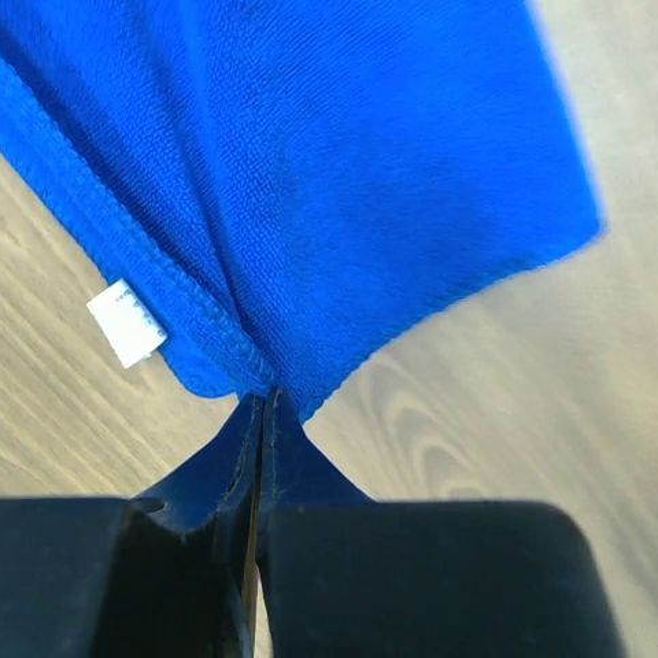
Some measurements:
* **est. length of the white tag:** 2.5 centimetres
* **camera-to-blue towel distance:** 15.7 centimetres
